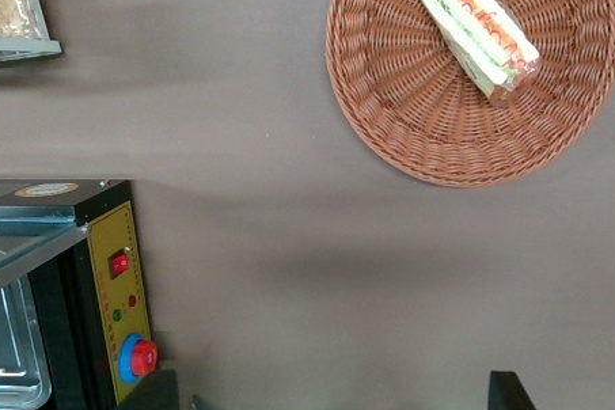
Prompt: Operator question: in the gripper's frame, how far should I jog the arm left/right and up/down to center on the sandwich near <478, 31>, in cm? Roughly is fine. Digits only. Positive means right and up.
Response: 11, 16

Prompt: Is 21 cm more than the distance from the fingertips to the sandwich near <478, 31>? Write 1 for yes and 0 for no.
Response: 0

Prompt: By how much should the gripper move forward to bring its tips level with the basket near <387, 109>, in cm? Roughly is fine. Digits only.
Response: 44

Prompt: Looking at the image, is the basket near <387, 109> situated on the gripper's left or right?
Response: right

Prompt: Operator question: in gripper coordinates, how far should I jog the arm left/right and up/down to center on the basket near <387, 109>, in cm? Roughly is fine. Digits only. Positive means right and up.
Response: 3, 9

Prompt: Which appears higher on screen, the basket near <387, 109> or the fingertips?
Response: the basket near <387, 109>

